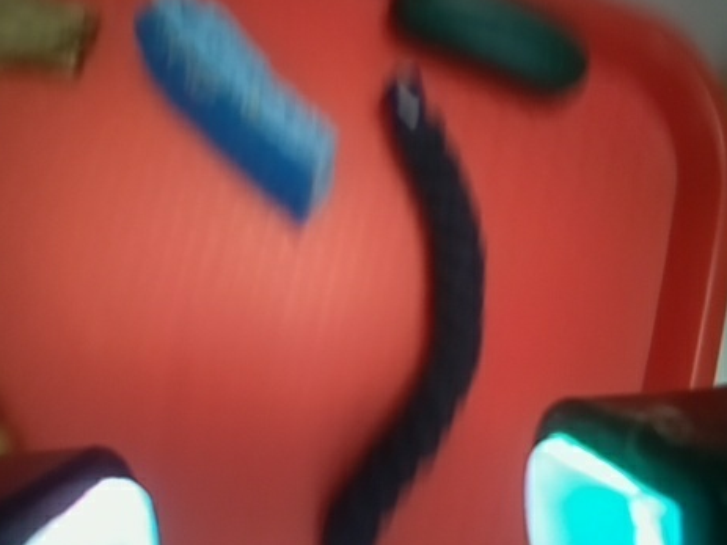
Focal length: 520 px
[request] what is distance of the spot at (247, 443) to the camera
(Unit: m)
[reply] It's roughly 0.164 m from the lens.
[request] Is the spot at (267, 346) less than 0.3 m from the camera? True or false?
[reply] true
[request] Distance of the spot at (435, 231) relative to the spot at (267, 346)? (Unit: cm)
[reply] That's roughly 6.9 cm.
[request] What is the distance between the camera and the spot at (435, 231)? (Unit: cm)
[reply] Depth: 18.2 cm.
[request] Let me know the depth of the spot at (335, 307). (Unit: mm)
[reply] 174 mm from the camera.
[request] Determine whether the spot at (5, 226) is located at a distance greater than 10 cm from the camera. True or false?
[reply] true
